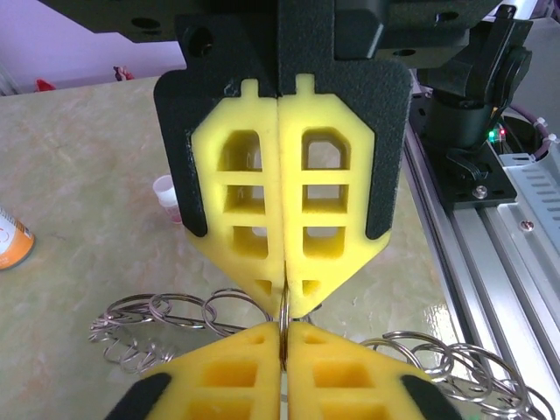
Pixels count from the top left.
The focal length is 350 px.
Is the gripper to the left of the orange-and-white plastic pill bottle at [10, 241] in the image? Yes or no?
No
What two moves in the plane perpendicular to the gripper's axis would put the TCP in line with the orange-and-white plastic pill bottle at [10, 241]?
The alignment correction needed for the orange-and-white plastic pill bottle at [10, 241] in the tool frame is 289 mm to the left and 131 mm down.
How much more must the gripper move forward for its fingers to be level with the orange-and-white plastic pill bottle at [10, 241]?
The orange-and-white plastic pill bottle at [10, 241] is 222 mm ahead.
